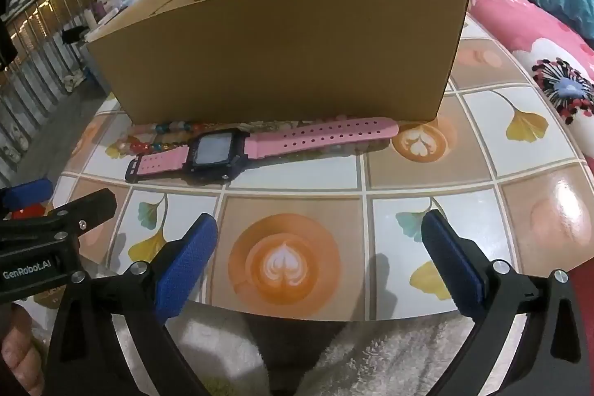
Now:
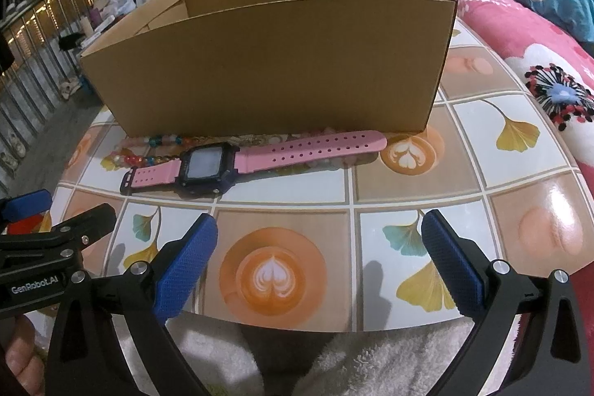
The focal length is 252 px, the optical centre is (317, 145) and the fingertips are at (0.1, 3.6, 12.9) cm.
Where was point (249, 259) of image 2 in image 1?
[260, 246]
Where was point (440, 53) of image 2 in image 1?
[453, 41]
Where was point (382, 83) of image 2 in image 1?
[396, 69]
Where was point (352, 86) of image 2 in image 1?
[366, 71]
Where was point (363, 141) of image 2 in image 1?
[375, 128]
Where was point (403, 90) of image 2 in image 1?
[416, 77]
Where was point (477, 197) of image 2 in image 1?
[488, 186]
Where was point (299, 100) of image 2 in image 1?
[312, 85]
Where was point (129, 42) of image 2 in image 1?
[136, 27]
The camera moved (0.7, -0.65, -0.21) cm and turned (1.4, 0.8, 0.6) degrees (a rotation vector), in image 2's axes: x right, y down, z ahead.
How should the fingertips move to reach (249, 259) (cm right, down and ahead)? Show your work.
Same point in image 1: (260, 246)
Lens distortion: too large to triangulate
Estimated depth ≈ 15.7 cm
Right of the camera ≈ -4.7 cm
Down from the camera ≈ 7.9 cm
From the fingertips = (right, down, depth) - fingertips = (-4.7, 7.9, 15.7) - (0.1, 3.6, 12.9) = (-4.8, 4.3, 2.8) cm
Between the fingers? no
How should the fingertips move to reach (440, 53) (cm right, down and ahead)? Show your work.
Same point in image 1: (453, 41)
Lens distortion: too large to triangulate
Estimated depth ≈ 15.4 cm
Right of the camera ≈ 8.7 cm
Down from the camera ≈ -6.5 cm
From the fingertips = (right, down, depth) - fingertips = (8.7, -6.5, 15.4) - (0.1, 3.6, 12.9) = (8.6, -10.1, 2.5) cm
Between the fingers? no
